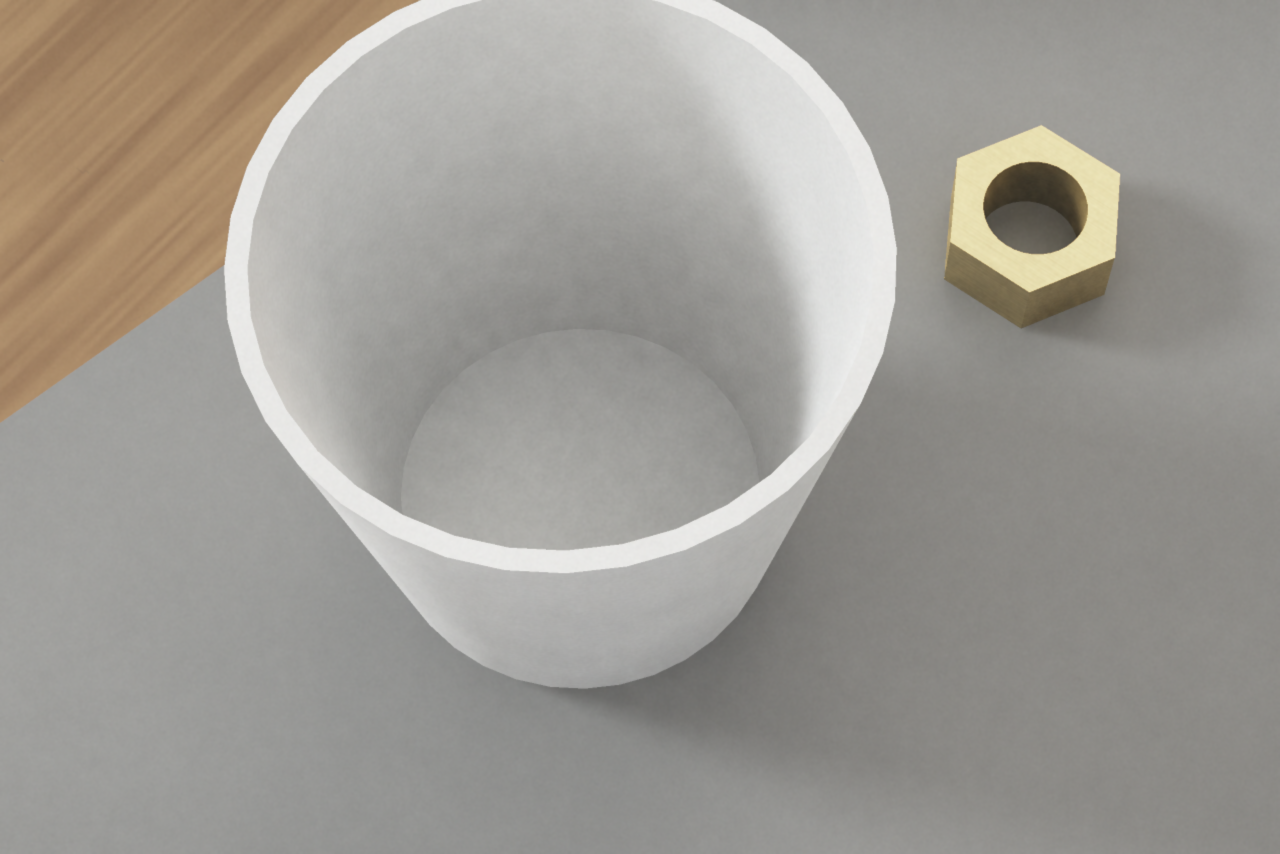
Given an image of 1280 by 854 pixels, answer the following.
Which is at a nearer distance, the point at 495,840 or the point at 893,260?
the point at 893,260

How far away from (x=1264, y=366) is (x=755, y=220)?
0.095 meters

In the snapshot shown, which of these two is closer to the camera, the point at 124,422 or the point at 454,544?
the point at 454,544

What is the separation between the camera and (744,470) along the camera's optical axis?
0.477 m

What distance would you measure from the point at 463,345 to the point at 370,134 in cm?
6.0

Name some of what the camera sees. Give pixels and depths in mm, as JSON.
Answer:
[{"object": "cup", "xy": [563, 314], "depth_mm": 483}]

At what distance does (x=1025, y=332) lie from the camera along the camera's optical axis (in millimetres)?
490

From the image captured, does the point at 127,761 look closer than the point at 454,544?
No

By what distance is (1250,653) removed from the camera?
1.534 feet

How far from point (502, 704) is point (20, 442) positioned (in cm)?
8.8

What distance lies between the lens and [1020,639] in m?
0.469

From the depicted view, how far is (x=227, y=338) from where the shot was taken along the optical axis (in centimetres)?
49.1

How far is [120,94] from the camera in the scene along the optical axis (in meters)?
0.510

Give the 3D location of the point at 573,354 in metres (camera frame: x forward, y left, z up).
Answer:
(0.485, 0.010, 0.011)

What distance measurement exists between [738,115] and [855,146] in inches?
1.02

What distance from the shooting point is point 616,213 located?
1.509 feet

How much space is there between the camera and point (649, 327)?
0.482m

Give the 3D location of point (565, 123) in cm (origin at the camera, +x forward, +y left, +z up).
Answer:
(44.3, 1.1, 4.4)
